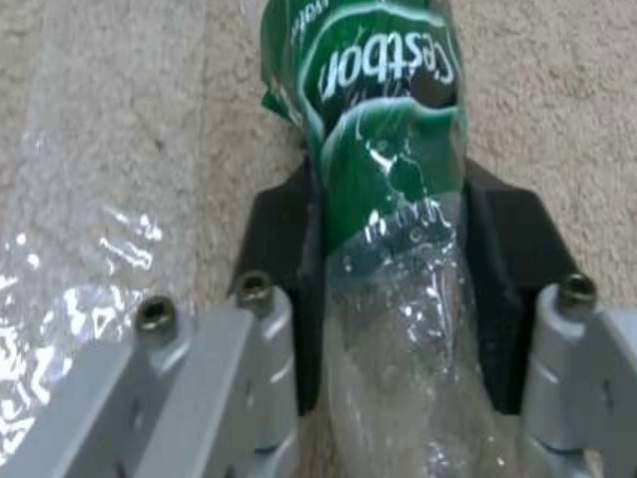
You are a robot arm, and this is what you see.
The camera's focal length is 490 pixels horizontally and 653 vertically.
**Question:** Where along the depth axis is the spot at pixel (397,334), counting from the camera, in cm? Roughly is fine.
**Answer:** Around 10 cm.

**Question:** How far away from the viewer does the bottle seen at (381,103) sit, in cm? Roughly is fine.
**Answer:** Around 11 cm.

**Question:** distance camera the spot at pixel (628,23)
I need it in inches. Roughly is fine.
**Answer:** Around 9 in.

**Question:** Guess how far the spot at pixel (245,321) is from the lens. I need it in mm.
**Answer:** Around 78 mm.

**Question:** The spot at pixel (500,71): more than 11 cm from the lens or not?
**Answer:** Yep.

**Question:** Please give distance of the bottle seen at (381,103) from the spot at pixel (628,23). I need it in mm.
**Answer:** Around 185 mm.

